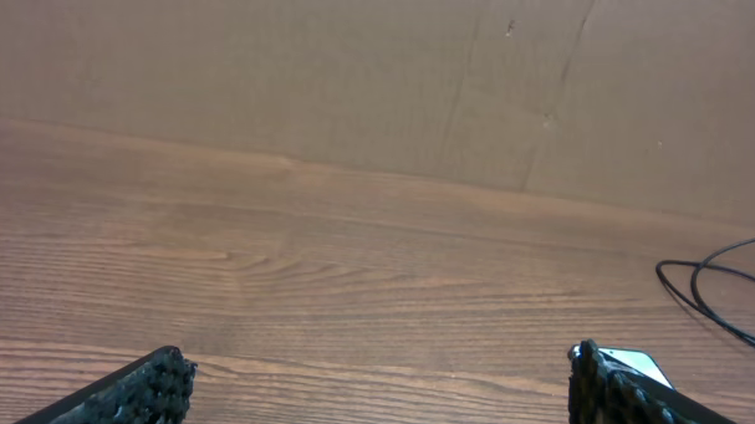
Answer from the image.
Input: how far away is the phone at pixel column 644, row 359 from the camera in this shot
Roughly is fine. Don't use digits.
Output: Thirty-five centimetres.
Input: what's the side-to-side gap from the fingers to the phone at pixel column 644, row 359
Roughly is fine. Don't use digits.
Output: Right twenty-three centimetres.
